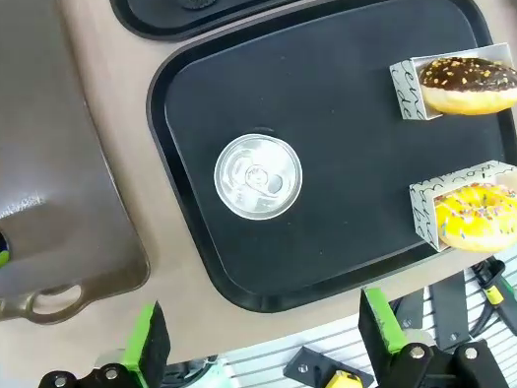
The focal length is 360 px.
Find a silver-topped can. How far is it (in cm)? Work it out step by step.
Location: (258, 174)
Edges: (215, 176), (301, 176)
Span in pixels = 301 - 215 = 86 px
Real span ≈ 5.1 cm
Depth = focal length * real span / span in pixels = 360 * 5.1 / 86 = 21.3 cm
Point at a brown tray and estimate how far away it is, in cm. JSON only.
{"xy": [22, 160], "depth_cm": 32.5}
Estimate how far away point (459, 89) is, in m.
0.222
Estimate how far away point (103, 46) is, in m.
0.301
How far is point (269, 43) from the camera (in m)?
0.297
